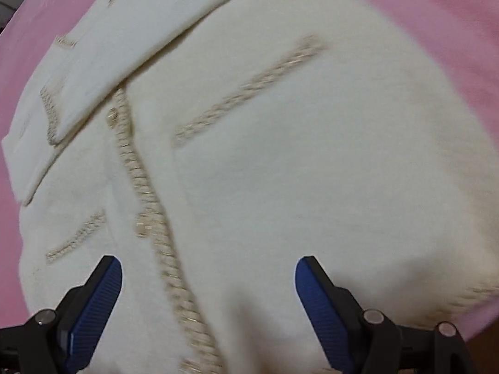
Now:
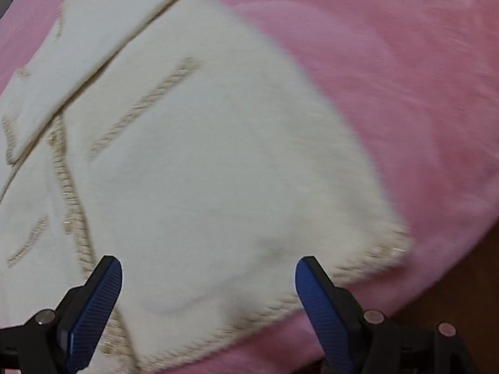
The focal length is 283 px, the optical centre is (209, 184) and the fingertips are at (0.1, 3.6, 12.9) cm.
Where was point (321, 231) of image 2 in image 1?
[461, 252]
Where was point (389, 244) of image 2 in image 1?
out of view
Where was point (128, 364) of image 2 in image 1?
out of view
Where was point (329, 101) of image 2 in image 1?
[470, 113]
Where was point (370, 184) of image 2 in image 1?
out of view
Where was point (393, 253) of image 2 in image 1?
out of view
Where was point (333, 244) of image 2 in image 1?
[471, 267]
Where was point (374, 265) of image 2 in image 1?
out of view
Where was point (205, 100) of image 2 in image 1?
[340, 90]
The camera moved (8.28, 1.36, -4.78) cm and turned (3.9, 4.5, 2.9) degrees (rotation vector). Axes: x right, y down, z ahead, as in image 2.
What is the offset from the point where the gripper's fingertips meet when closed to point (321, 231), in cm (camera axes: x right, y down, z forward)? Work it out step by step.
Same point in image 1: (461, 252)
Lens distortion: too large to triangulate
Depth by eye ≈ 18.4 cm
Right of the camera ≈ 7.8 cm
Down from the camera ≈ 3.3 cm
From the fingertips = (right, down, depth) - fingertips = (7.8, 3.3, 18.4) - (0.1, 3.6, 12.9) = (7.7, -0.3, 5.5) cm
Would closing now pinch that exact spot? no
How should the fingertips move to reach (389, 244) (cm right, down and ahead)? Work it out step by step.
Same point in image 1: out of view, so can't triangulate
Depth by eye ≈ 14.8 cm
Right of the camera ≈ 11.3 cm
Down from the camera ≈ 3.8 cm
From the fingertips = (right, down, depth) - fingertips = (11.3, 3.8, 14.8) - (0.1, 3.6, 12.9) = (11.2, 0.2, 1.9) cm
Would closing now pinch that exact spot? no
